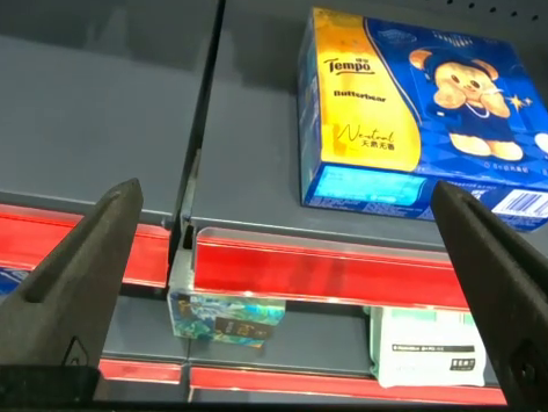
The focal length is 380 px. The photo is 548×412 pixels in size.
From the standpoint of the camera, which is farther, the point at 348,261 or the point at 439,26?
the point at 439,26

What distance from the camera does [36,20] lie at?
286mm

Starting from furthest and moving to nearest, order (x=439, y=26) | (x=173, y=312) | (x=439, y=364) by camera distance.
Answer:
(x=439, y=364), (x=173, y=312), (x=439, y=26)

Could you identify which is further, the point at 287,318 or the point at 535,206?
the point at 287,318

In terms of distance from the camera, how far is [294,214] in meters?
0.240

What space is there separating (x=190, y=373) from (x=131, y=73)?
474mm

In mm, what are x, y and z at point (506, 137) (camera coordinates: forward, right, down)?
(237, 142, -42)

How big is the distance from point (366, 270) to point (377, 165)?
0.232 feet

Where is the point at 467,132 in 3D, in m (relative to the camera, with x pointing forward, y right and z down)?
(0.234, 0.117, -0.045)

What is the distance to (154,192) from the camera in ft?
0.742

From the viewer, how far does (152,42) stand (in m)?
0.300

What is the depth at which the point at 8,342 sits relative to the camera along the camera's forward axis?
62mm

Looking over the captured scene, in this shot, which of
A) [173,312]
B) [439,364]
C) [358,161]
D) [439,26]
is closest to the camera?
[358,161]

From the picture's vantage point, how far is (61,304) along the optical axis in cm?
7.2

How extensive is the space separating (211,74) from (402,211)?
182mm

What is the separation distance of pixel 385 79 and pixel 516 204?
4.40 inches

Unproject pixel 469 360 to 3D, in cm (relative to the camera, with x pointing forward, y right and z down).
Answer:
(61.2, 30.9, 24.5)

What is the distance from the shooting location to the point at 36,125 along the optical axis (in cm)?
23.4

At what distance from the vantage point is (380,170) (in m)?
0.212

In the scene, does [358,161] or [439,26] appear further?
[439,26]

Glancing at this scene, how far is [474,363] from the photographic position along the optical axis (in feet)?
2.010

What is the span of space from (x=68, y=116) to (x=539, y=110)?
313mm

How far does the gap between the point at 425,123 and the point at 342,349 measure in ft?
1.581
